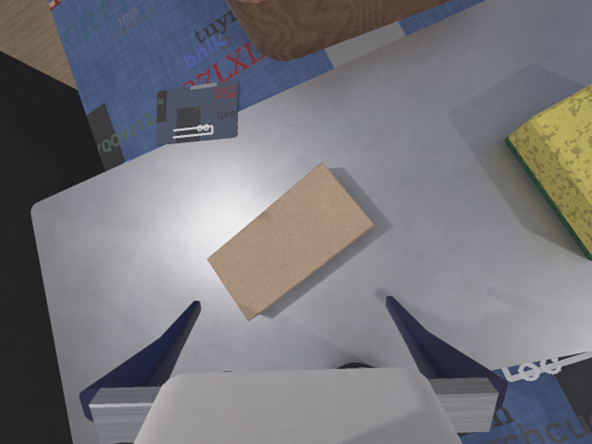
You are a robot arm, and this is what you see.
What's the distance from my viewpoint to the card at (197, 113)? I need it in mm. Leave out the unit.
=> 281
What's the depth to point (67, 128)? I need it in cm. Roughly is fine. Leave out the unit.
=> 77
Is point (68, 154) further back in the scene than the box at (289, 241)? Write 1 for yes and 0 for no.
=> 1
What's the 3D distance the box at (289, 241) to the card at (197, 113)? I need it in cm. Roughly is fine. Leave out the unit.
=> 16
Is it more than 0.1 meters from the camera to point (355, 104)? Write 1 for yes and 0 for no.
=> 1
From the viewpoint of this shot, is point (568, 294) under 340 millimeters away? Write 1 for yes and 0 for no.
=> 1
